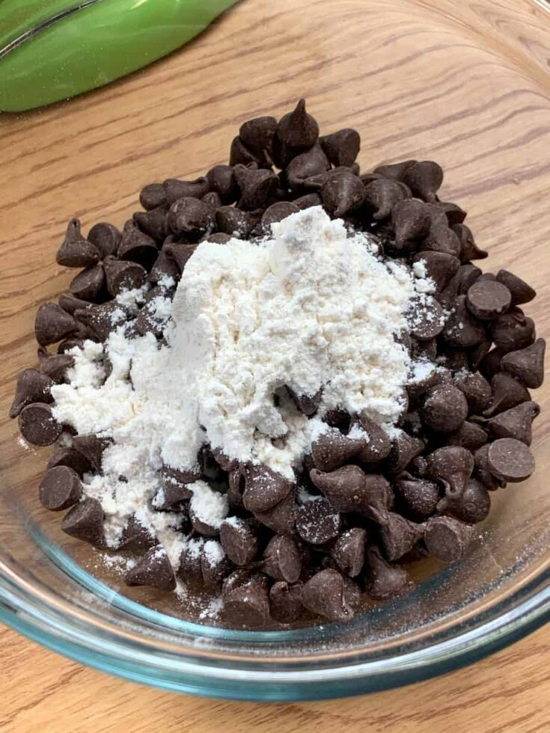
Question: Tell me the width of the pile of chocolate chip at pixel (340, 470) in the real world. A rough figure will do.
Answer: approx. 4 in

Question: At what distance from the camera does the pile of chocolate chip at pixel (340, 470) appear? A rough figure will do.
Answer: approx. 10 in

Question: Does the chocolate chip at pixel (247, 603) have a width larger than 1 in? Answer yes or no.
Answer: no

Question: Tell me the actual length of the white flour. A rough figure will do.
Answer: approx. 3 in

